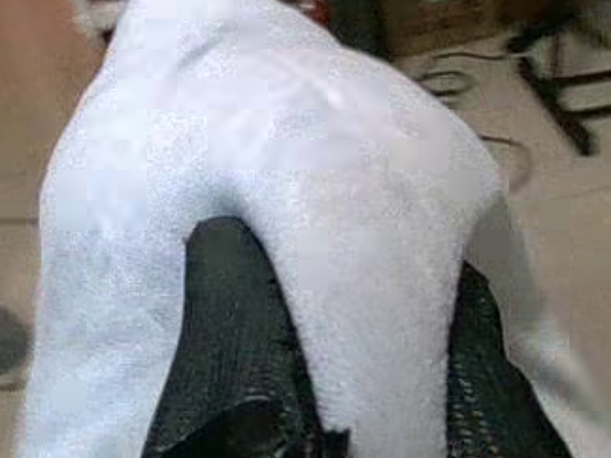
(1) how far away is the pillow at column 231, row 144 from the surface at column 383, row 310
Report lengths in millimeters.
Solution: About 36mm.
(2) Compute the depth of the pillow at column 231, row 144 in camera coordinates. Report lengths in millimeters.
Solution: About 94mm.
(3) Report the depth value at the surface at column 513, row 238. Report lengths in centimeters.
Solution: About 11.4cm.
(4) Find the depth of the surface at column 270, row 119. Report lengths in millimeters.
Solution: About 92mm.
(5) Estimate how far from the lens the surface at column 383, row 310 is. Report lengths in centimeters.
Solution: About 6.6cm.
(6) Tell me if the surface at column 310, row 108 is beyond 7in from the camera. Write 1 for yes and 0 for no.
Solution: 0
